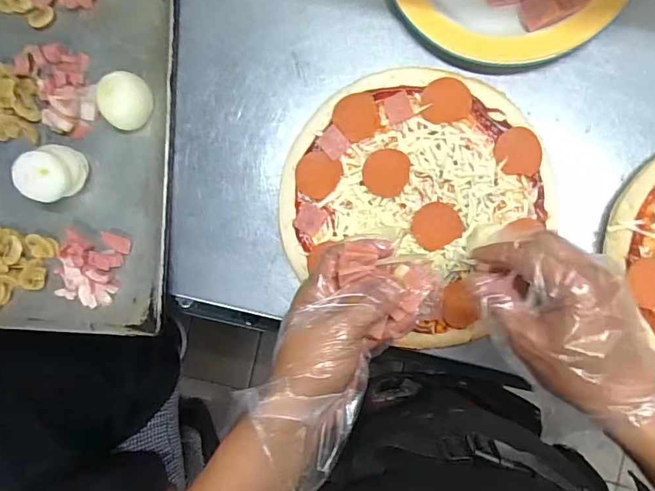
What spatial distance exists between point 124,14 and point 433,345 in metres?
0.467

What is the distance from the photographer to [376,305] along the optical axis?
0.341 m

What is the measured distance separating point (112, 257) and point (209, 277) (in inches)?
3.96

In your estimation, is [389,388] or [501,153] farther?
[389,388]

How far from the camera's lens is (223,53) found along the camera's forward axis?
51.7cm

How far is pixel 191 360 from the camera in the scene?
141.1 centimetres

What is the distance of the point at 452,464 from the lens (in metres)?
0.302

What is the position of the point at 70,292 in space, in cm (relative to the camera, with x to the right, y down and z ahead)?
(-26.1, 4.9, 50.3)

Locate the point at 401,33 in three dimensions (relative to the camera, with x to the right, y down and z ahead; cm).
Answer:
(7.5, -20.9, 49.8)

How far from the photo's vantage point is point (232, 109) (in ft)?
1.688

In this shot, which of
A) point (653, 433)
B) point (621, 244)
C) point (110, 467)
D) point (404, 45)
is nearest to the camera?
point (653, 433)

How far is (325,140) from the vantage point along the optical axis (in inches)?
18.76

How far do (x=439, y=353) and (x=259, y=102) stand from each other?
1.031 feet

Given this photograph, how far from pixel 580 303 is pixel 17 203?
54.3 cm

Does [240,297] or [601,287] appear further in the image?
[240,297]

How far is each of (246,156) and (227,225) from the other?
7.4 cm

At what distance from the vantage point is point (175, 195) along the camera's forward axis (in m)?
0.513

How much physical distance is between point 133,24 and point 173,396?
77.6 centimetres

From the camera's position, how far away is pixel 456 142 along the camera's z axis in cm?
46.1

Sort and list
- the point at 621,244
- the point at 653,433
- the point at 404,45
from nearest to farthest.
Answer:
the point at 653,433 → the point at 621,244 → the point at 404,45

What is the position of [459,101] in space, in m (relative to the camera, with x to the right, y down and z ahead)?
(0.124, -0.134, 0.463)

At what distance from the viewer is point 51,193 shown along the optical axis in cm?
50.0

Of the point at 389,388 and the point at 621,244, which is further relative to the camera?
the point at 389,388
